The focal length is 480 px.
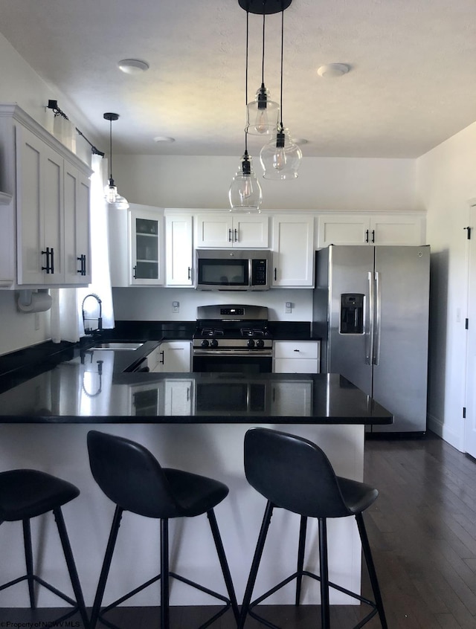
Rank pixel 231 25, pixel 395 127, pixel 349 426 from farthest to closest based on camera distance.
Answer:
pixel 395 127
pixel 231 25
pixel 349 426

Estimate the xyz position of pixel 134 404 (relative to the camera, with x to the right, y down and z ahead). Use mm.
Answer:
(-423, 366, 1943)

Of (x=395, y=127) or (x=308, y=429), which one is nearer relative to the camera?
(x=308, y=429)

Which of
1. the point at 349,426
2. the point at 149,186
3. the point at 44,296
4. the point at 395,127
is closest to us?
the point at 349,426

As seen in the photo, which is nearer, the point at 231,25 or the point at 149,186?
the point at 231,25

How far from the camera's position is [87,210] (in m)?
3.28

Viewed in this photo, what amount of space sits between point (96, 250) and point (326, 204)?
248 cm

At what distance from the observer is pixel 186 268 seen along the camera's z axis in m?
4.81

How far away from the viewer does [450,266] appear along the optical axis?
4.36 metres

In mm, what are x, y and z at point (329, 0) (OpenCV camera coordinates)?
(432, -1490, 2258)

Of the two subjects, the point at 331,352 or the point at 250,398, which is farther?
the point at 331,352

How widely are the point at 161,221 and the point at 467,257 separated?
285 cm

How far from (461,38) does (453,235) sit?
6.61 feet

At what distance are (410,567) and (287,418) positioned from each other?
1280 millimetres

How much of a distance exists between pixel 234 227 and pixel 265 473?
3379 millimetres

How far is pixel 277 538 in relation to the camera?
6.90 ft

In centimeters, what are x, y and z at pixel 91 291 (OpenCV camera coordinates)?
(-133, -20, 430)

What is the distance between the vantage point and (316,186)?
516 centimetres

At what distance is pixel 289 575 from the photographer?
211 centimetres

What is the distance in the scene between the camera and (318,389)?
2.27 m

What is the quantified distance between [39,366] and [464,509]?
111 inches

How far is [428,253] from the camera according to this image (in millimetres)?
4363

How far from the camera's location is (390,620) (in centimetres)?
203
